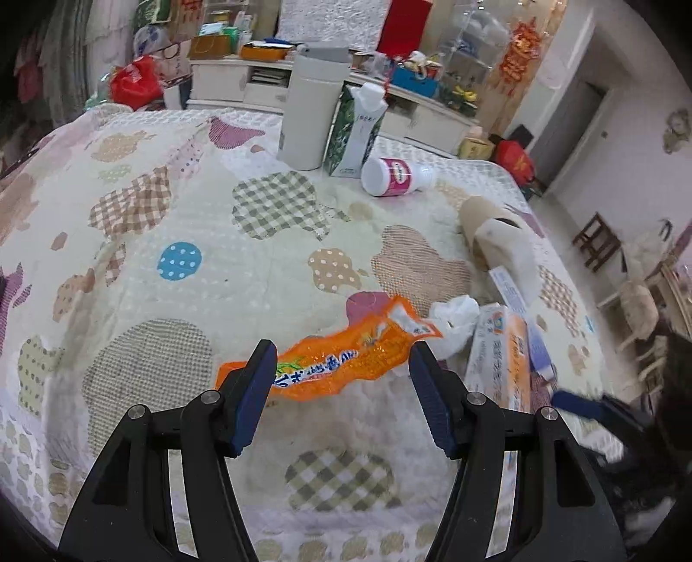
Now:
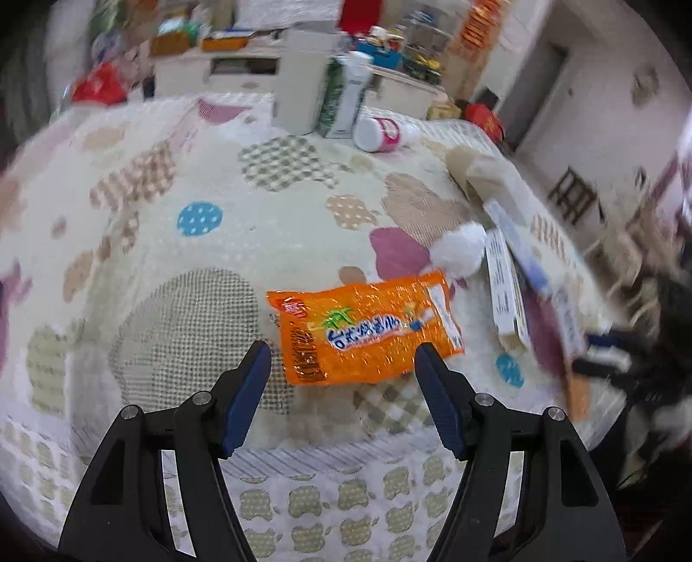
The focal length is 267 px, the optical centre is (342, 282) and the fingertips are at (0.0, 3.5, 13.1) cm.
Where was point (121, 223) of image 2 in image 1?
[108, 255]
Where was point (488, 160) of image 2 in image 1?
[501, 222]
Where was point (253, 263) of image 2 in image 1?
[218, 320]
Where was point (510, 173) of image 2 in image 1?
[521, 241]
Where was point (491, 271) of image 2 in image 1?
[473, 355]
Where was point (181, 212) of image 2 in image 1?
[164, 251]
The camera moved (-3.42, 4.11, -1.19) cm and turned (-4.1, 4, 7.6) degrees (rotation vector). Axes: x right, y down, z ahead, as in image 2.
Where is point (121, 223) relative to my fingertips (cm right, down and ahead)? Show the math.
In image 1: (108, 255)
Lens distortion: too large to triangulate
Depth ≈ 16.0 cm
Right of the camera ≈ -18.3 cm
Down from the camera ≈ -4.9 cm
From the fingertips = (right, down, depth) − fingertips = (-18.3, -4.9, 16.0) − (0.0, 3.5, 13.1) = (-18.3, -8.4, 2.9) cm
Between the fingers? no
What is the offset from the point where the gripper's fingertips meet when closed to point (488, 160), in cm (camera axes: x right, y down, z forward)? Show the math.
In image 1: (501, 222)
Lens distortion: too large to triangulate
Depth ≈ 24.0 cm
Right of the camera ≈ 16.1 cm
Down from the camera ≈ -13.5 cm
From the fingertips = (right, down, depth) − fingertips = (16.1, -13.5, 24.0) − (0.0, 3.5, 13.1) = (16.1, -17.0, 10.9) cm
Between the fingers? no
